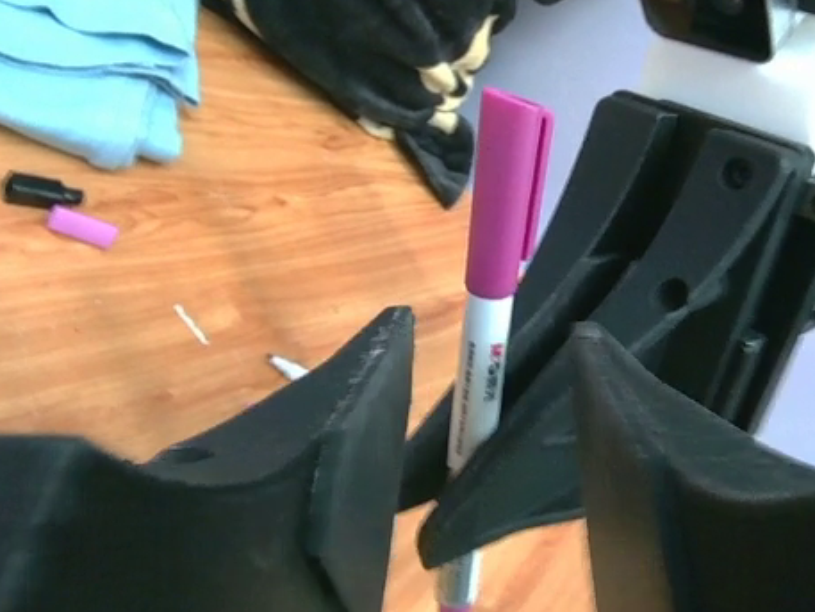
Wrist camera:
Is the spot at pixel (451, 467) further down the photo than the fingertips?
Yes.

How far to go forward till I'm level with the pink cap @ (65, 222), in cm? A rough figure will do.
14 cm or so.

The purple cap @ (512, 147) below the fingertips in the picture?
No.

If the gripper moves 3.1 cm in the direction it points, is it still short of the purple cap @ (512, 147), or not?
No.

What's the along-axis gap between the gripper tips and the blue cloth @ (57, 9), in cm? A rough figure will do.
The blue cloth is 26 cm ahead.

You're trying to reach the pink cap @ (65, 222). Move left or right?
I'd say left.

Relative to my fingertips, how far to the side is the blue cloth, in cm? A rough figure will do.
My estimate is 25 cm to the left.

